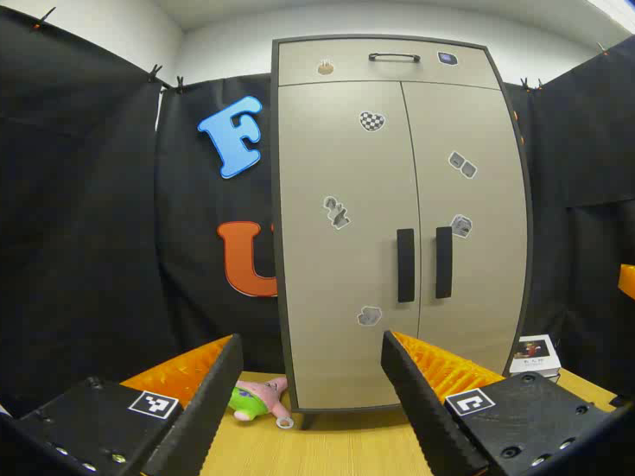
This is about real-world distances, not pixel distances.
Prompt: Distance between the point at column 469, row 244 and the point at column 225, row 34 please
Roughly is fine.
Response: 1.93 meters.

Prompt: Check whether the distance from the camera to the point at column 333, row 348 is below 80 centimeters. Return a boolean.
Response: True

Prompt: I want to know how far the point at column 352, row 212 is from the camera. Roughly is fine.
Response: 0.53 meters.

